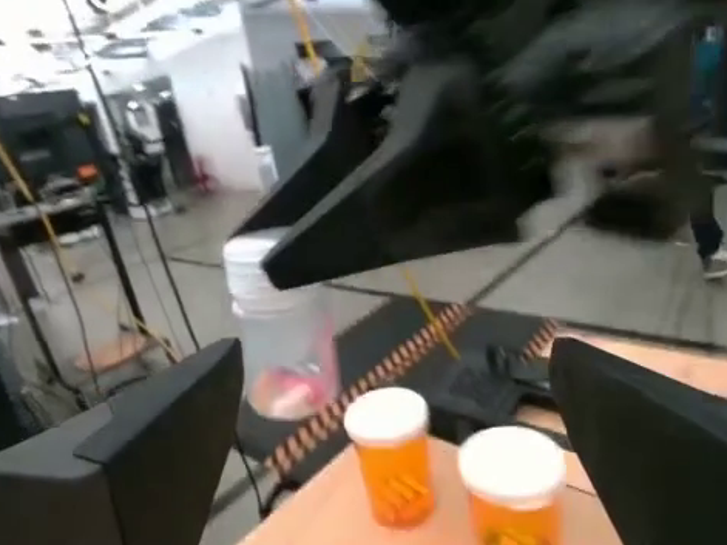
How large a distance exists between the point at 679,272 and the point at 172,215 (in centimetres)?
474.2

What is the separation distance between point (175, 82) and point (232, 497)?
483.2 centimetres

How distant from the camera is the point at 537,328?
238.6cm

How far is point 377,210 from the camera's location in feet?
0.51

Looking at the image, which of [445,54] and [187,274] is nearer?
[445,54]

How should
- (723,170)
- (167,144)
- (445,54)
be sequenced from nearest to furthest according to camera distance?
(445,54)
(723,170)
(167,144)

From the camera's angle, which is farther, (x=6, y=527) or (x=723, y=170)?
(x=723, y=170)

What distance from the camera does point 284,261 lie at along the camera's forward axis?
0.504 feet

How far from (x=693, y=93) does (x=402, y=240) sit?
0.274 feet

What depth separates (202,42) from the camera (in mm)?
5200

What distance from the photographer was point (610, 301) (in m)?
2.53

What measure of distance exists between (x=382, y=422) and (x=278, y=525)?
97mm

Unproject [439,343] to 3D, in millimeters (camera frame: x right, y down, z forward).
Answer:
(361, 342, 2416)

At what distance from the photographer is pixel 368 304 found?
3.00 m

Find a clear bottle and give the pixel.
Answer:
[278,329]

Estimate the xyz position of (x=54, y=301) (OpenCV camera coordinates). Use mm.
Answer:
(-2011, 191, 3168)

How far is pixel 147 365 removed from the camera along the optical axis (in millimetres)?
2624

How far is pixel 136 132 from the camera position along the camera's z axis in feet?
17.26
